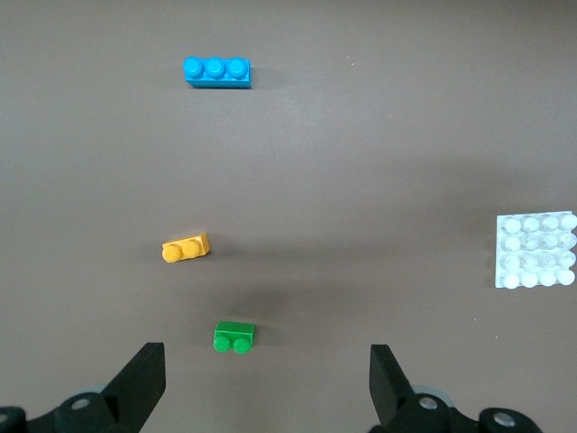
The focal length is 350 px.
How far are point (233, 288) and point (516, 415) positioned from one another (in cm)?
51.2

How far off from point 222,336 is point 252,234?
17.0 centimetres

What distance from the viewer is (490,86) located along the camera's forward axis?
1.826ft

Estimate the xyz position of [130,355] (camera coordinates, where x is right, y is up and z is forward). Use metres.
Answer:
(-0.284, -0.239, 0.611)

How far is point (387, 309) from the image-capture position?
0.609 meters

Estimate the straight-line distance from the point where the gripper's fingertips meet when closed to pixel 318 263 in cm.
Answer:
43.3

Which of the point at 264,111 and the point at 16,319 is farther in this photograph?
the point at 16,319

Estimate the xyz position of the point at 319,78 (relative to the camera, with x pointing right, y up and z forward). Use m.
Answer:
(0.045, 0.224, 0.549)

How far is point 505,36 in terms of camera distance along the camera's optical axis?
0.545 m

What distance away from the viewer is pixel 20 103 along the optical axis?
54.4cm

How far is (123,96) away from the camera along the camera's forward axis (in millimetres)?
546

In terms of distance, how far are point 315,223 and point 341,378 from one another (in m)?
0.287

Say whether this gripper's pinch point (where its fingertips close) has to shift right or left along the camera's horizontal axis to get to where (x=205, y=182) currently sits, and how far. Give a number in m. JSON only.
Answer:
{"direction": "left", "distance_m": 0.130}

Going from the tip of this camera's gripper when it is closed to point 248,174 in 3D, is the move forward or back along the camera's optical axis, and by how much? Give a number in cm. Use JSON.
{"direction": "forward", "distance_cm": 40.5}

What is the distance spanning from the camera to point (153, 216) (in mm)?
575

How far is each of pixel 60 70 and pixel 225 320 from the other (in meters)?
0.479

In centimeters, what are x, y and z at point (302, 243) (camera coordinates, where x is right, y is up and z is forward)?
(1.9, -3.8, 58.8)

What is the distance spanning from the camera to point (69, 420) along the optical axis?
0.318ft

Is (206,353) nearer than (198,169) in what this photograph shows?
No

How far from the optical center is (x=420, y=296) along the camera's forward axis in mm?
607

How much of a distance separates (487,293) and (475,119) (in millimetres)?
300

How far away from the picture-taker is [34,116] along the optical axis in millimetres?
547

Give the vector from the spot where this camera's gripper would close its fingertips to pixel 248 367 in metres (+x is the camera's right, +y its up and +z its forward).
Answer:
(-0.066, -0.199, 0.455)

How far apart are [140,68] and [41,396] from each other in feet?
1.954

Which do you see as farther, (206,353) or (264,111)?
(206,353)
